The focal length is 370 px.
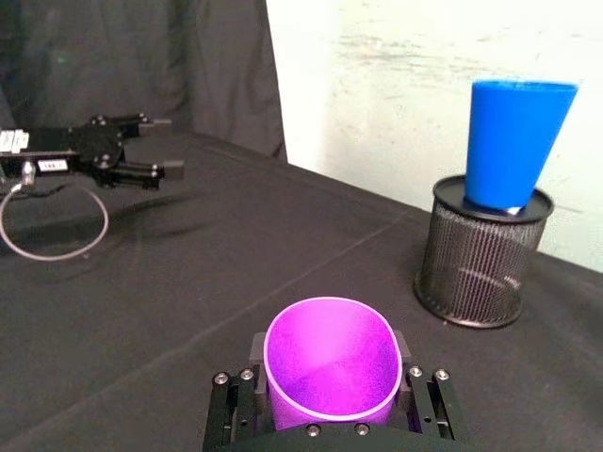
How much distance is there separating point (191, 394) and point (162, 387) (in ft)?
0.07

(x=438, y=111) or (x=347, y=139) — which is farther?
(x=347, y=139)

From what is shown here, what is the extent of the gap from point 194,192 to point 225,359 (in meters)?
0.33

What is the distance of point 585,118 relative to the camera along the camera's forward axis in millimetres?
537

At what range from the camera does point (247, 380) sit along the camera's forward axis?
139 millimetres

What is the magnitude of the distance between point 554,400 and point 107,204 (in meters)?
0.52

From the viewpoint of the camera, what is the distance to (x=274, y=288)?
0.34m

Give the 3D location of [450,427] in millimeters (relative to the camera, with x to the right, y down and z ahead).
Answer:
(48, 65, 119)

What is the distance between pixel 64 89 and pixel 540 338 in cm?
82.5

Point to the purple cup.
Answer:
(330, 370)

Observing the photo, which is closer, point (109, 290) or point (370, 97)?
point (109, 290)

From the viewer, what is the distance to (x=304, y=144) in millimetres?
1038

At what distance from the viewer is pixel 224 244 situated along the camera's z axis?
0.41 meters

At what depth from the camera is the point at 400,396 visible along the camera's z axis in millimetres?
142

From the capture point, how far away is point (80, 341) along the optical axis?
0.28 meters

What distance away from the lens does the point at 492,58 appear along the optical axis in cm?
60.5

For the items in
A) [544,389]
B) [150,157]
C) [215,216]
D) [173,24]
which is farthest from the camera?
[173,24]

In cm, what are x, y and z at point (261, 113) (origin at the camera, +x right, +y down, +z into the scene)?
(-9.7, -27.7, 90.7)
